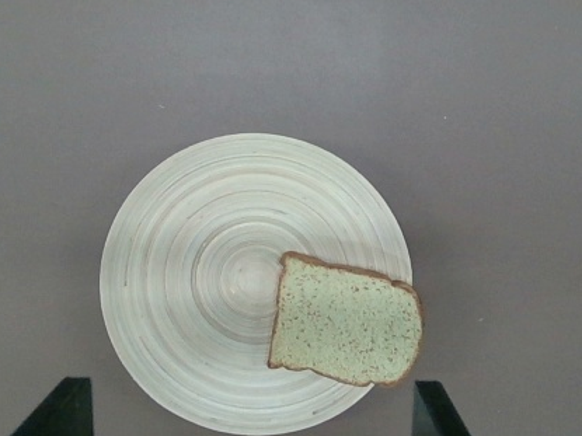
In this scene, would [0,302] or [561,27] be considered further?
[0,302]

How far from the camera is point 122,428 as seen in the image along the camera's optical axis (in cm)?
59.3

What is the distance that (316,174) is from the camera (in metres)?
0.52

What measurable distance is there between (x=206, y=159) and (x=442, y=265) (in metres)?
0.26

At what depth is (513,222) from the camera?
1.821 feet

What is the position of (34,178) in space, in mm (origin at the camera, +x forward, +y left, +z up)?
(543, 259, 40)

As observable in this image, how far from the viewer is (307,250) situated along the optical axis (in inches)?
21.61

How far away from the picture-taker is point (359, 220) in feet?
1.73

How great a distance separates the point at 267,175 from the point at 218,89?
0.10m

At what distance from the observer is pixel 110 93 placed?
1.736 feet

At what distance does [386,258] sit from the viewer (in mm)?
529

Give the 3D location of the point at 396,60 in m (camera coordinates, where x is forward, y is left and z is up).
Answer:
(0.527, -0.103, 0.155)

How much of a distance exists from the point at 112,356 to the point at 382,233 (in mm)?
310

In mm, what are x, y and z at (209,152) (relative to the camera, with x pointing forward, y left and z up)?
(510, 77, 63)

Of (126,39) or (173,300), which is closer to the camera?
(126,39)

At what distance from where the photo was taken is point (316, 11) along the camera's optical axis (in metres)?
0.52

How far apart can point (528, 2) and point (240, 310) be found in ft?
1.38

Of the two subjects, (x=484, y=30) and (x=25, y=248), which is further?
(x=25, y=248)

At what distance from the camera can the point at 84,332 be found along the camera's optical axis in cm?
57.4

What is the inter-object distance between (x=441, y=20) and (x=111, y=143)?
34.8 centimetres

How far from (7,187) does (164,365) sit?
0.24 meters
